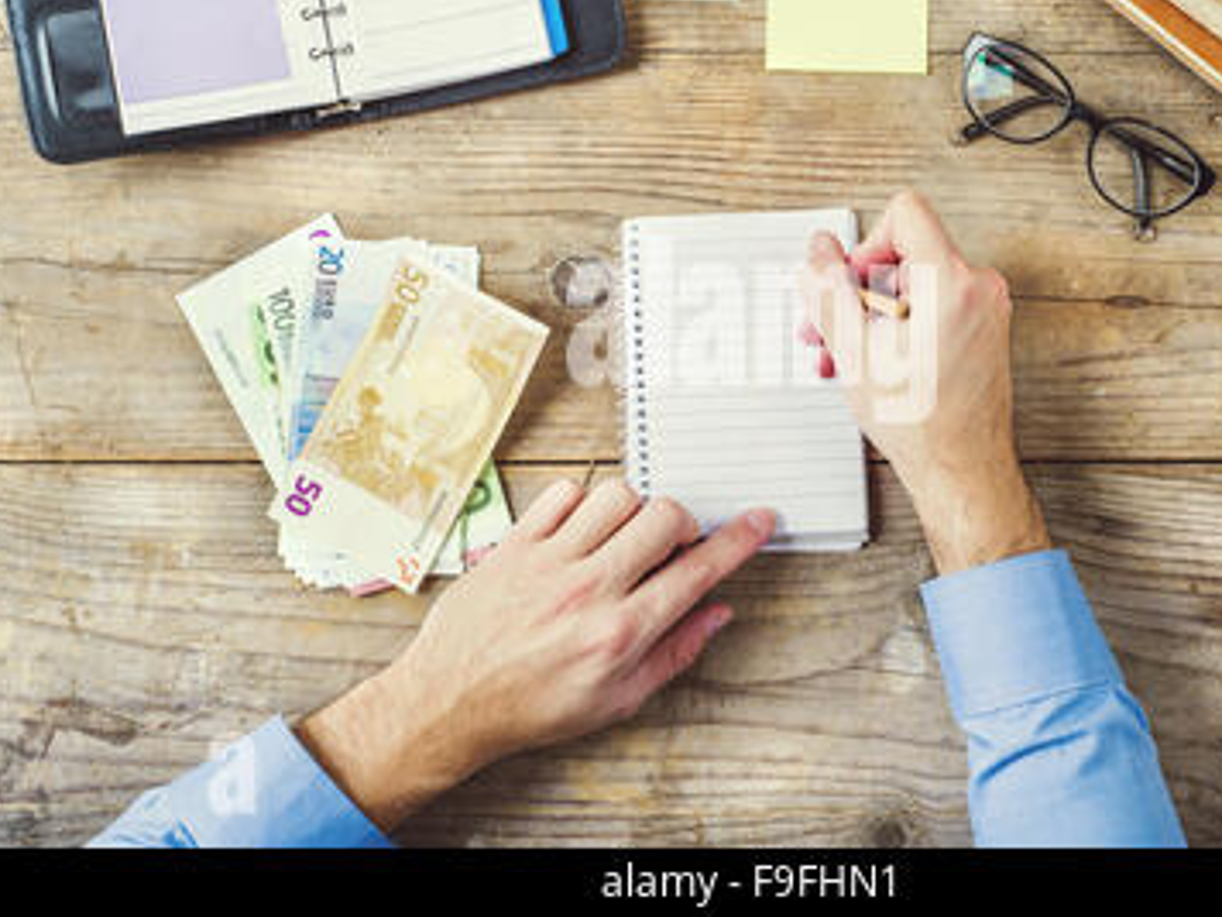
How far does the eyeglasses at pixel (1113, 145) sit from the spot at (657, 719)?
a) 70 millimetres b) 32 millimetres c) 324 millimetres d) 151 millimetres
c
How far back from the lens is the purple sticky note at pixel (190, 12)?
a) 864 millimetres b) 599 millimetres
b
Guess how far the eyeglasses at pixel (1113, 145) is from the lens.
a) 618 millimetres b) 381 millimetres
a
distance from camera to the spot at (705, 108)?
a) 1262 millimetres b) 307 millimetres c) 622 millimetres
c
